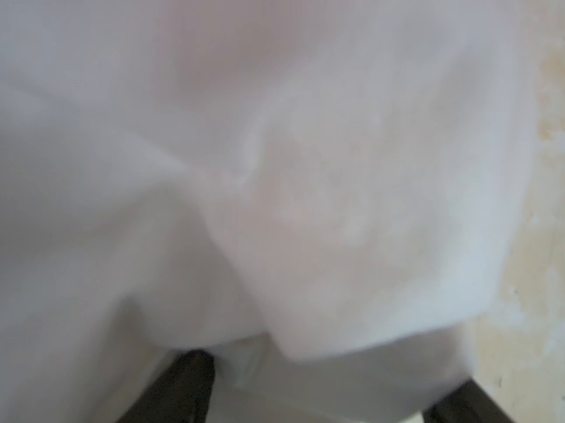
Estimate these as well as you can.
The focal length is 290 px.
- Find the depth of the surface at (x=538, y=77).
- Depth: 13.9 cm.
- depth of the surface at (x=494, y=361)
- Roughly 12.8 cm from the viewpoint.
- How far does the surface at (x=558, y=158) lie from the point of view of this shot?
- Around 13.8 cm.
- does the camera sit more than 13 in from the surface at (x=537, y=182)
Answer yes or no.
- No.
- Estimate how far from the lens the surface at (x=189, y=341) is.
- The camera is 11.1 cm from the surface at (x=189, y=341).
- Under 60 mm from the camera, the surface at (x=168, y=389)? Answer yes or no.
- No.
